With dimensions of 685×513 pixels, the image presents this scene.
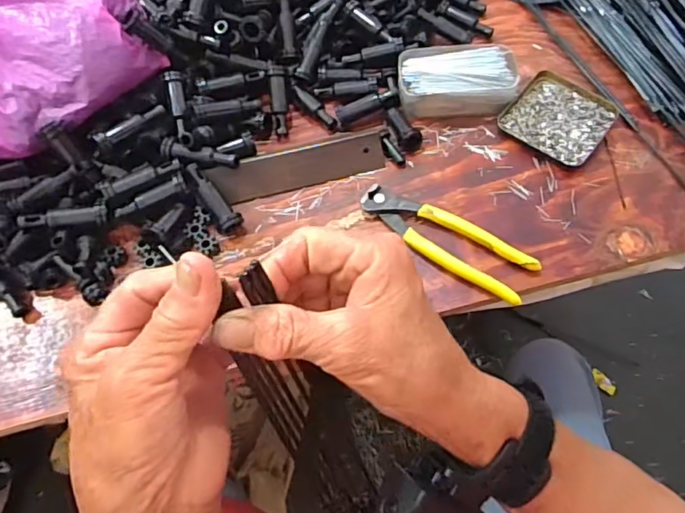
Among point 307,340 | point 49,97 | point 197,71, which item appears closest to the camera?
point 307,340

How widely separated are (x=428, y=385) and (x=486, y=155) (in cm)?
32.8

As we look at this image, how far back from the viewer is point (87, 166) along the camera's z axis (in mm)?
498

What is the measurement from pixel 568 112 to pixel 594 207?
0.364 ft

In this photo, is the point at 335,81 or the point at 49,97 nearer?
the point at 49,97

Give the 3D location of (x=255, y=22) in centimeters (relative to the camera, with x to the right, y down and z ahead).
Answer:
(-8.2, -23.1, 54.2)

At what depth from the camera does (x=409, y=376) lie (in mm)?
250

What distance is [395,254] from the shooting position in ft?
0.864

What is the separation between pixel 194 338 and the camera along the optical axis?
0.807 feet

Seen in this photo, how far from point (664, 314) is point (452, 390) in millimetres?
1124

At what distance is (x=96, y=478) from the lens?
0.238 m

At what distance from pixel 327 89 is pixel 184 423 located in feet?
1.312

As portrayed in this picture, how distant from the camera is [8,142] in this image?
47.7 centimetres

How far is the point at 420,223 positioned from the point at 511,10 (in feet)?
1.018

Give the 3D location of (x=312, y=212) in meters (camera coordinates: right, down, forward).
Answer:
(-0.024, -0.042, 0.513)

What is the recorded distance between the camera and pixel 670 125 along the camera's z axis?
505 mm

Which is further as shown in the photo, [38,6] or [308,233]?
[38,6]

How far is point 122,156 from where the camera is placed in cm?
52.2

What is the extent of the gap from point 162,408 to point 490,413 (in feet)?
0.494

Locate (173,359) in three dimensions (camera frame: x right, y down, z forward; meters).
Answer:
(-0.069, 0.043, 0.243)

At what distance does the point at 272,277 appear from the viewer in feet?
0.884

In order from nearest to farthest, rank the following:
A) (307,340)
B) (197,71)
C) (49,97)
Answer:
(307,340), (49,97), (197,71)

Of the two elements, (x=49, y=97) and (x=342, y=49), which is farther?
(x=342, y=49)
